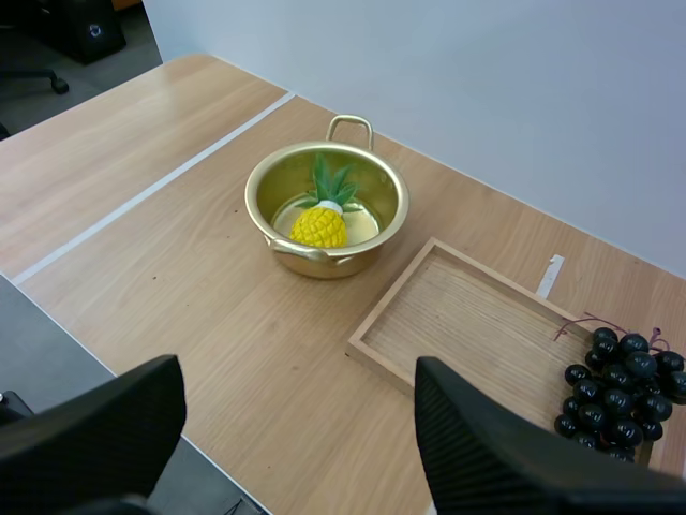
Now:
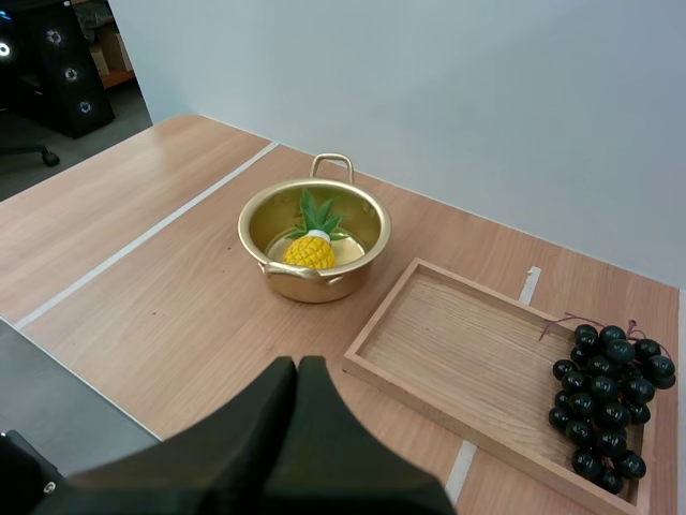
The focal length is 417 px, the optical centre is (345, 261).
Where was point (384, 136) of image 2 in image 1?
[410, 98]
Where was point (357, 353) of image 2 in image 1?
[362, 339]
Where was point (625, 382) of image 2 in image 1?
[641, 397]
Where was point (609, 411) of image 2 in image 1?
[620, 428]
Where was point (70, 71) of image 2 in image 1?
out of view
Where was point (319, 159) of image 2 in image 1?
[337, 120]
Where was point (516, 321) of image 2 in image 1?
[531, 315]
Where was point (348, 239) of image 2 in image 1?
[363, 212]
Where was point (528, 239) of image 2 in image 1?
[554, 224]
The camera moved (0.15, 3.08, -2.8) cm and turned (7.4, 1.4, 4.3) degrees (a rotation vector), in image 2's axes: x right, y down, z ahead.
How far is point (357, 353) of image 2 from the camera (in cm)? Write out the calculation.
Match in image 1: (362, 339)
Lens distortion: small
With the camera's turn undone = (362, 339) rotated by (-7.4, -1.4, -4.3) degrees = (360, 395)
Disparity in y = 395 − 353 = 42 px
Pixels from centre = 395 − 261 = 134 px
Depth = (focal length × move down − pixels from centre × move ahead) / disparity = (417 × 3.08 − 134 × (-2.8)) / 42 = (1284.36 − (-375.2)) / 42 = 1659.56 / 42 = 39.5 cm
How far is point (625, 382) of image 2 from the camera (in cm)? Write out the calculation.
Match in image 1: (641, 397)
Lens distortion: small
With the camera's turn undone = (641, 397) rotated by (-7.4, -1.4, -4.3) degrees = (651, 433)
Disparity in y = 433 − 382 = 51 px
Pixels from centre = 433 − 261 = 172 px
Depth = (focal length × move down − pixels from centre × move ahead) / disparity = (417 × 3.08 − 172 × (-2.8)) / 51 = (1284.36 − (-481.6)) / 51 = 1765.96 / 51 = 34.6 cm
